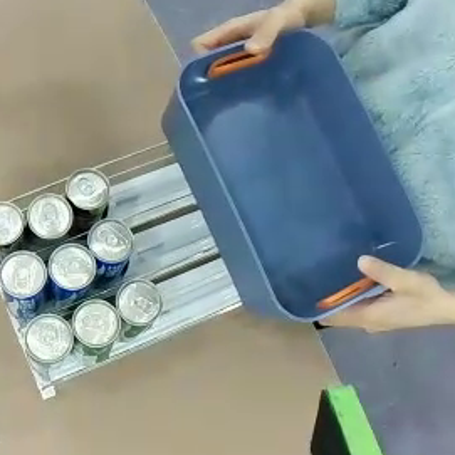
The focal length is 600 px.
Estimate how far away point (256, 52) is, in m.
0.594
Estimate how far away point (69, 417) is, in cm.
73.0
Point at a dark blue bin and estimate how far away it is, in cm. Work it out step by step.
Location: (291, 177)
Endpoints: (232, 47), (350, 303)
Apparent size = sqrt((350 - 232)**2 + (303 - 47)**2) = 282 px
Real size ~ 29.0 cm
Distance from the camera = focal length * real size / apparent size = 600 * 29.0 / 282 = 61.7 cm
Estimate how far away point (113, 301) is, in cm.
75.6
